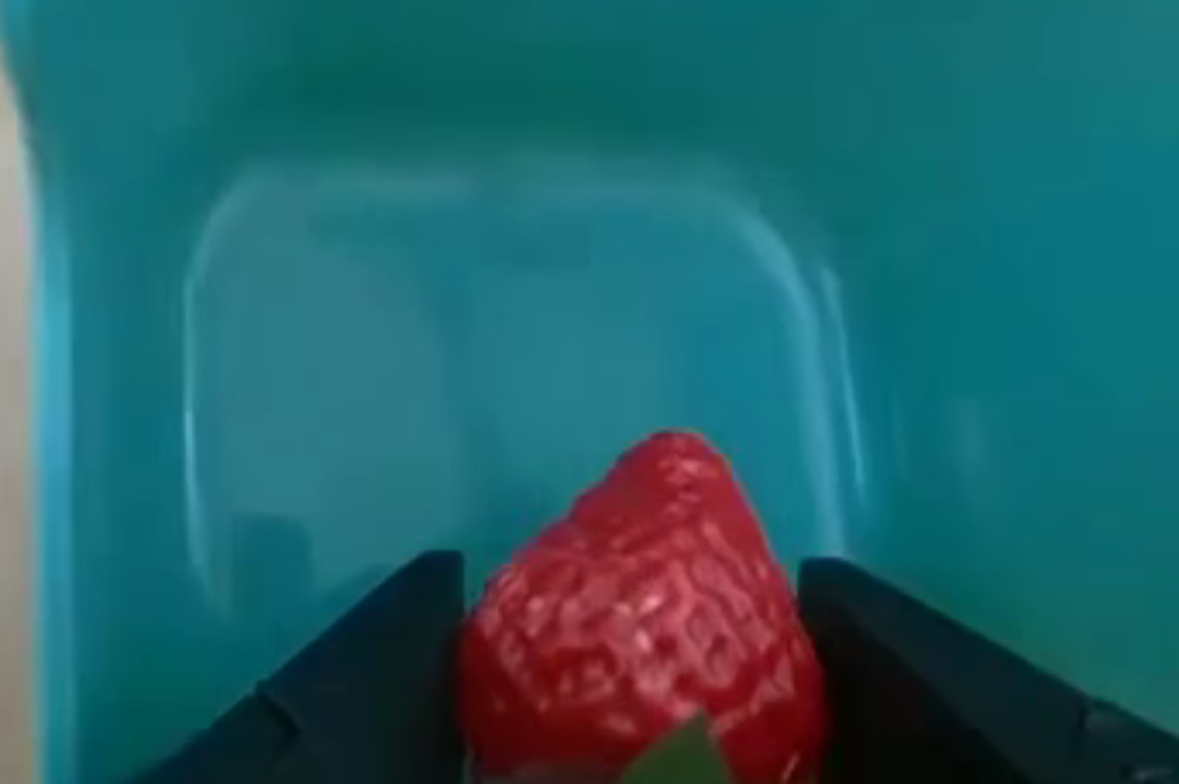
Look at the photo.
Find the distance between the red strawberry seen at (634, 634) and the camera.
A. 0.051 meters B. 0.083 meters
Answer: B
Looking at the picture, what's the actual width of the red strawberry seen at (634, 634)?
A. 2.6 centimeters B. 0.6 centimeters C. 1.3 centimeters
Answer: A
